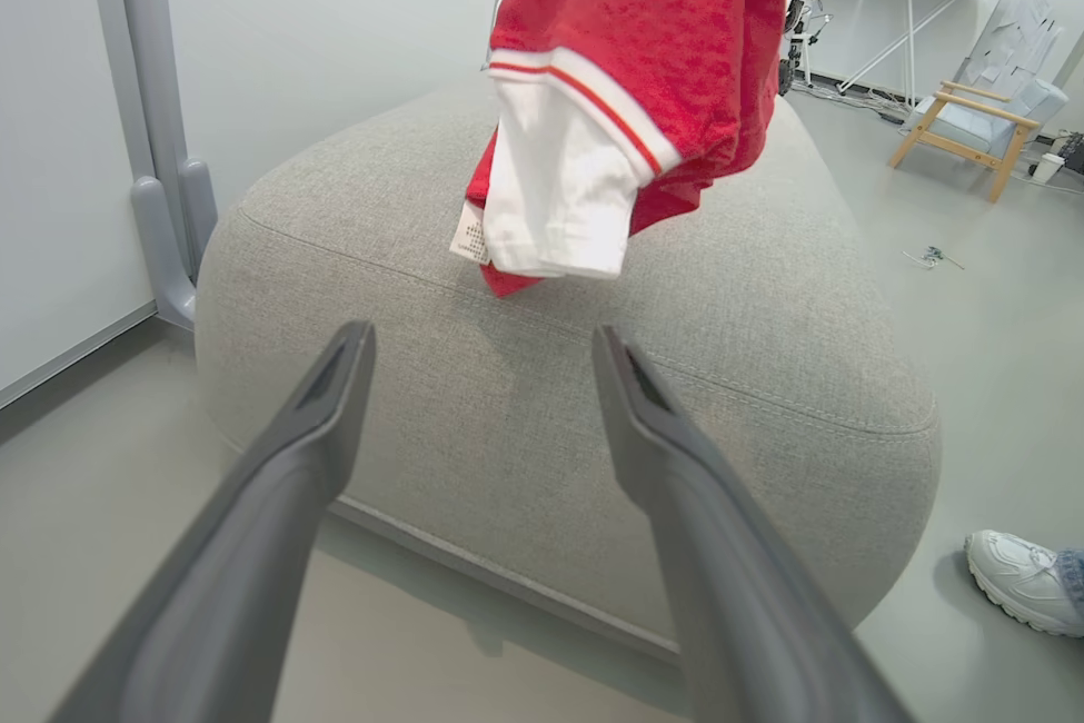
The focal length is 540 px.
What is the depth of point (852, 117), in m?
2.919
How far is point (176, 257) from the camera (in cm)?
66.2
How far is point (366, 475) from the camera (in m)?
0.422
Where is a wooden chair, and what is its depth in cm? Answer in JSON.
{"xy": [978, 128], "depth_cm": 198.5}
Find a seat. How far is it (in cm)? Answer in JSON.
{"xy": [534, 429], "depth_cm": 34.4}
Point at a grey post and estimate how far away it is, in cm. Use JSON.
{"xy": [161, 184], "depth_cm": 61.7}
